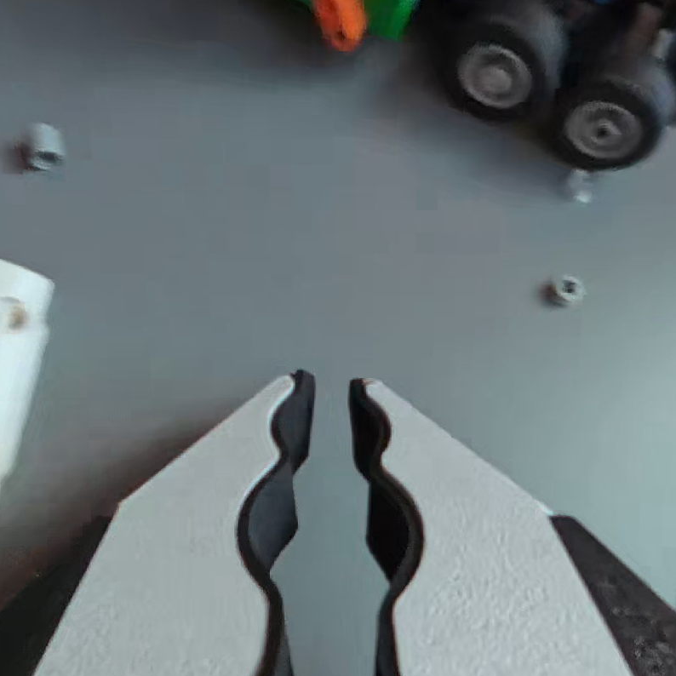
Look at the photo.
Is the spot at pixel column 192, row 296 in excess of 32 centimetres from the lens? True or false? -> false
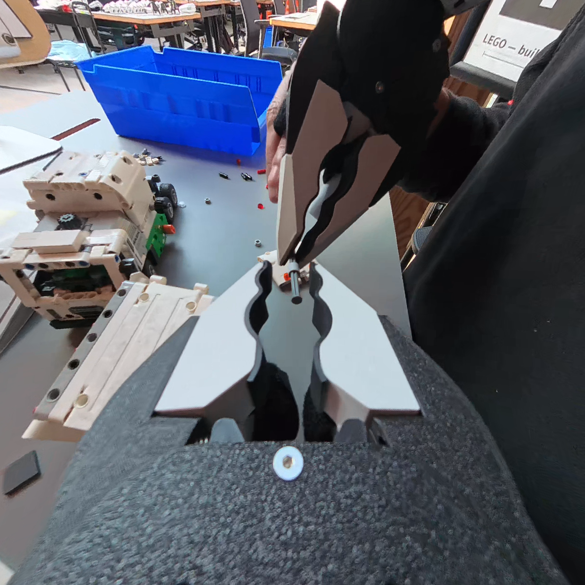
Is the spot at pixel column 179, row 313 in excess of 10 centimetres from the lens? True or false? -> true
